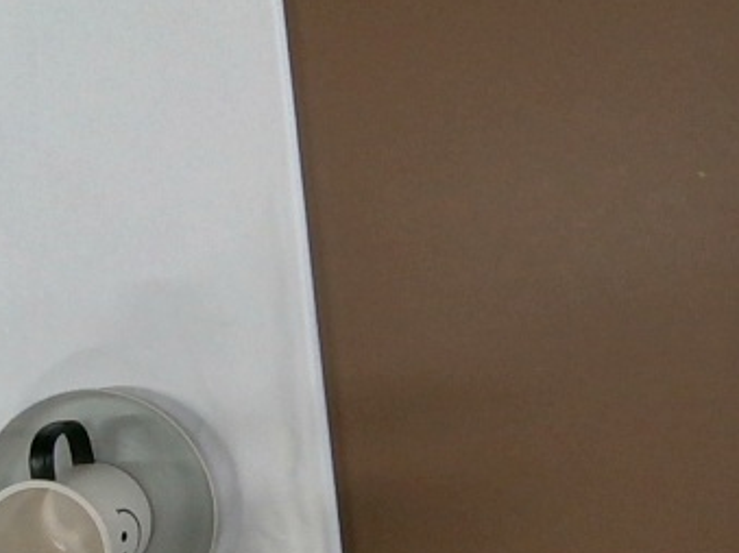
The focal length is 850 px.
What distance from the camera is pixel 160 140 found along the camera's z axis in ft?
2.058

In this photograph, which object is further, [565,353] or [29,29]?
[29,29]

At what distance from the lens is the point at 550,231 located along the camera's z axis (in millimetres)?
590

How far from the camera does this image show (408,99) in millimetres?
605

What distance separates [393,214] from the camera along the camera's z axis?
606 millimetres

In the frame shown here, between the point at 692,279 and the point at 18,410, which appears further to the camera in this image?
the point at 18,410

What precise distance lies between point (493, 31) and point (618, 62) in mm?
89

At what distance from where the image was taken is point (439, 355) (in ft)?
1.967

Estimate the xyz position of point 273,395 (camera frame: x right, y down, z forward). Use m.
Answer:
(-0.069, 0.087, 0.613)

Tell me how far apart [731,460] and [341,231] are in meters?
0.321

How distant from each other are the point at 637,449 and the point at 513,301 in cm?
13.7

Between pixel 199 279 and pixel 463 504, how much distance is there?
0.250 meters

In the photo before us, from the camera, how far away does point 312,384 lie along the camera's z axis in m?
0.610

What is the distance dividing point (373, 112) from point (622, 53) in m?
0.177

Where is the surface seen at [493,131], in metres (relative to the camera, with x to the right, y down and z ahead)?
(0.088, -0.101, 0.596)

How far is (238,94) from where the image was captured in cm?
62.0

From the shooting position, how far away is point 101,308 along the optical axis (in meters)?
0.633

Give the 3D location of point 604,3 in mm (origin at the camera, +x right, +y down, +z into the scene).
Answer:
(163, -188, 586)

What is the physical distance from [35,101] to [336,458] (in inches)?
13.36

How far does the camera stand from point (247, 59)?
61.9 cm

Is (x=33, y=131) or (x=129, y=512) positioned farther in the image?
(x=33, y=131)
